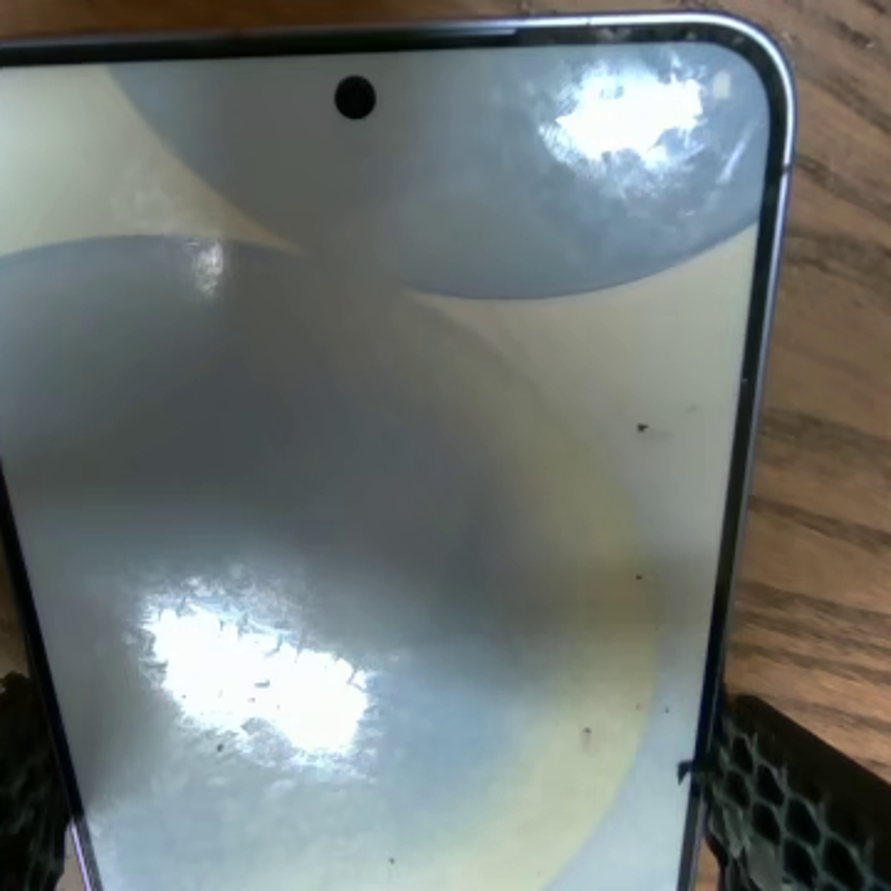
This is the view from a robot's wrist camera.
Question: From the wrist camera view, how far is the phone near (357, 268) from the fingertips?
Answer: roughly 5.5 cm

